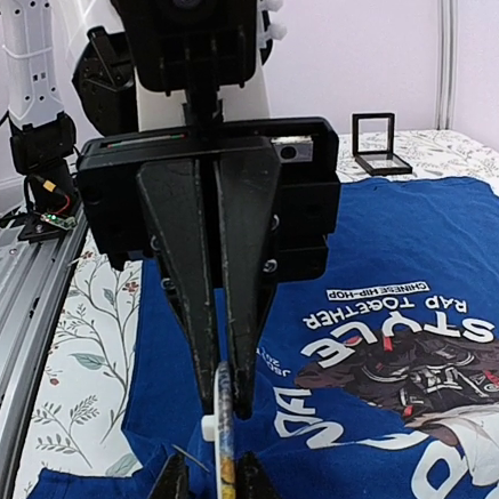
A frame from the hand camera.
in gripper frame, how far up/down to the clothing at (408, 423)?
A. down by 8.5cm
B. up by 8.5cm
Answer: A
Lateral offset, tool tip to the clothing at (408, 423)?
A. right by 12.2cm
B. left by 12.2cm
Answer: A
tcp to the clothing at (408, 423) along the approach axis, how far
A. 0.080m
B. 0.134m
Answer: A
